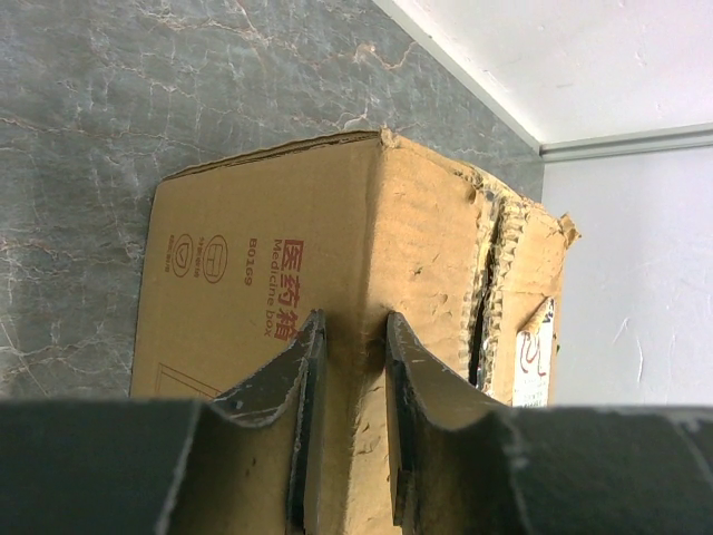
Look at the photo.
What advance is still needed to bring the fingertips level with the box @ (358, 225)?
1.5cm

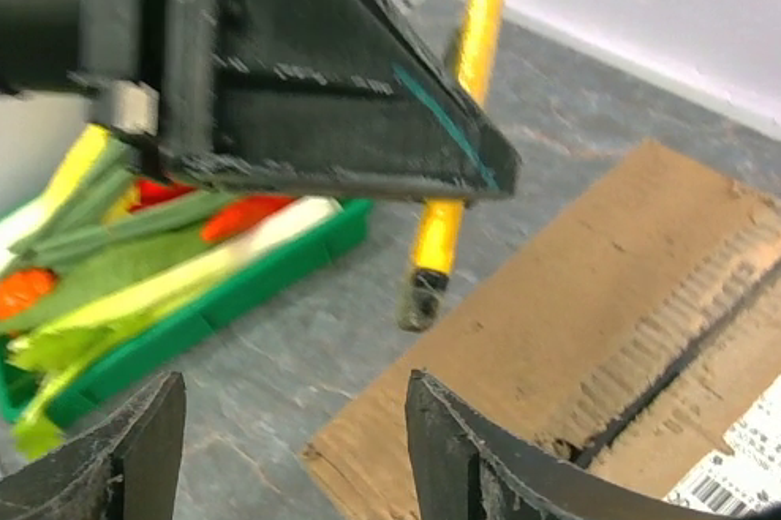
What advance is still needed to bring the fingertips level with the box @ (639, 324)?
9.5cm

